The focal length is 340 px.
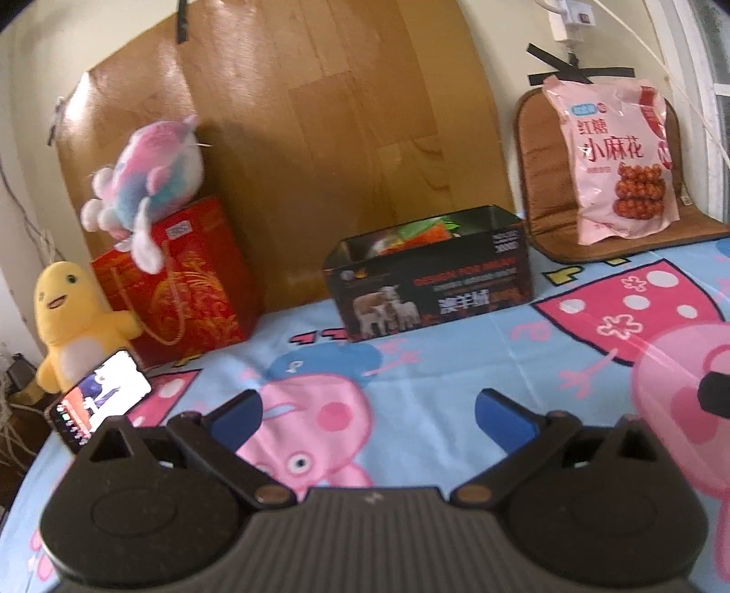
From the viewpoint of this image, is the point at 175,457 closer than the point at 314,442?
Yes

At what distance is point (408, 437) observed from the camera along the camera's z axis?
220 millimetres

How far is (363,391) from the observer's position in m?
0.275

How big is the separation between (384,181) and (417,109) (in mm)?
112

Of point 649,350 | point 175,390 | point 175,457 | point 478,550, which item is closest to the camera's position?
point 478,550

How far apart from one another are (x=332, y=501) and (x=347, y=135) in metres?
0.449

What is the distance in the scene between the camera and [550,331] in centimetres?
26.8

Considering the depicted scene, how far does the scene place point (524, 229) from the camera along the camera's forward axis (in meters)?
0.291

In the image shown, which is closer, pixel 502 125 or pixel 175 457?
pixel 175 457

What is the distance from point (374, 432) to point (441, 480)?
0.066 m

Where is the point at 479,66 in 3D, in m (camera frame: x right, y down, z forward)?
(0.143, -0.331, 0.351)

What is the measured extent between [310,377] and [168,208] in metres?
0.277

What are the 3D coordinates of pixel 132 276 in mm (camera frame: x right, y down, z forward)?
(-328, -50, 378)

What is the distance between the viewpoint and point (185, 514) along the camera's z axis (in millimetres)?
48

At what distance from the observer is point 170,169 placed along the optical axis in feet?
1.067

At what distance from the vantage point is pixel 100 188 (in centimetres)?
36.7

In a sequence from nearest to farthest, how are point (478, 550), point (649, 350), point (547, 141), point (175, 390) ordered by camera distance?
1. point (478, 550)
2. point (649, 350)
3. point (175, 390)
4. point (547, 141)

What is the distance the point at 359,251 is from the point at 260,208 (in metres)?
0.168

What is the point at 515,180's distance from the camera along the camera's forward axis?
448mm

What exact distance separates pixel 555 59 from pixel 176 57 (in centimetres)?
56.9

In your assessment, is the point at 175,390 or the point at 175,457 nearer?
the point at 175,457

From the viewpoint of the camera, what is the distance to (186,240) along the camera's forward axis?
0.368 metres

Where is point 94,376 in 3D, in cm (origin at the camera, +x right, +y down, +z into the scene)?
(-35.9, 8.1, 32.3)
